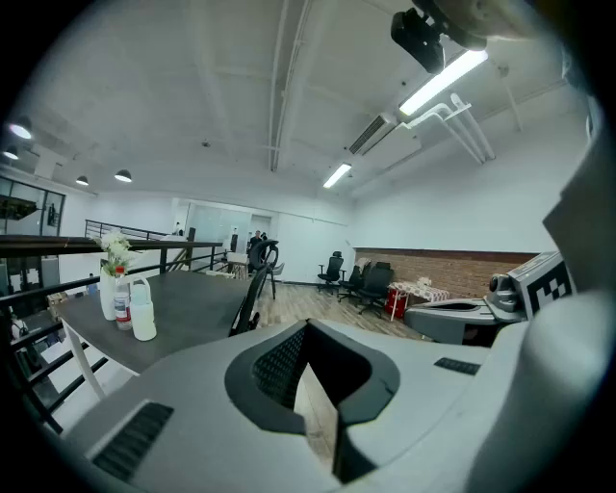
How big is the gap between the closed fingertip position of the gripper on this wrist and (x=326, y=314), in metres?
2.664

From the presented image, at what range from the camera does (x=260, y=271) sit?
0.623 m

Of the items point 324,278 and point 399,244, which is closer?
point 399,244

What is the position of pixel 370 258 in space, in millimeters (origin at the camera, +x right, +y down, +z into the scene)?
(1618, 310, 3682)

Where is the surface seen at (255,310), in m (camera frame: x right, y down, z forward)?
(-0.886, 1.057, 2.219)

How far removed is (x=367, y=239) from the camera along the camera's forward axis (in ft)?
12.180

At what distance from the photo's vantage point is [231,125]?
2224 millimetres

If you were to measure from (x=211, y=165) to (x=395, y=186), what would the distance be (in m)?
4.754

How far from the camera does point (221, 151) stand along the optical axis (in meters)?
3.119

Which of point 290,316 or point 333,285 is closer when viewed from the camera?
point 290,316

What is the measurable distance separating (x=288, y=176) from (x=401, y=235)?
3.319 metres

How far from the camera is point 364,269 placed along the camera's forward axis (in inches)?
134.48

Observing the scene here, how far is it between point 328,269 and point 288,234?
1.512 meters

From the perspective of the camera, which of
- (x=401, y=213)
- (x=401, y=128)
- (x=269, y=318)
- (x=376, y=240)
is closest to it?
(x=401, y=128)

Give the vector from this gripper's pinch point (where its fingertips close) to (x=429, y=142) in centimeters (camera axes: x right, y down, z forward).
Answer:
(192.5, -172.2, 151.5)

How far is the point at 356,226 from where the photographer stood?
4.196 metres

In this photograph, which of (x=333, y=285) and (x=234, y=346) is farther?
(x=333, y=285)

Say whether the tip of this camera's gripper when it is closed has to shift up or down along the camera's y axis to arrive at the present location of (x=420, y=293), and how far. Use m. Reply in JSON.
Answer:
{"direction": "down", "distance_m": 0.622}

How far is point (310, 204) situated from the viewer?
4.134 meters

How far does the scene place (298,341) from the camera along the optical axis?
9.2 cm

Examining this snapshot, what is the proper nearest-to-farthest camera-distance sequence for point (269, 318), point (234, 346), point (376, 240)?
point (234, 346) → point (269, 318) → point (376, 240)

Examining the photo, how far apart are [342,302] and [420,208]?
2.534 m

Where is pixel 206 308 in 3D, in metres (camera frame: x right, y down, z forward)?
(-0.553, 0.333, 0.655)

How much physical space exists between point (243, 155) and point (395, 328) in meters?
5.162

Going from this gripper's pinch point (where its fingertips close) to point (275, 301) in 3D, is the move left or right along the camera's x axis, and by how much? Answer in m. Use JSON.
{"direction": "left", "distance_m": 0.668}

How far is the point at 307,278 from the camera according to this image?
4.316 meters

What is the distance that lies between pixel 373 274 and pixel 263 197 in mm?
3443
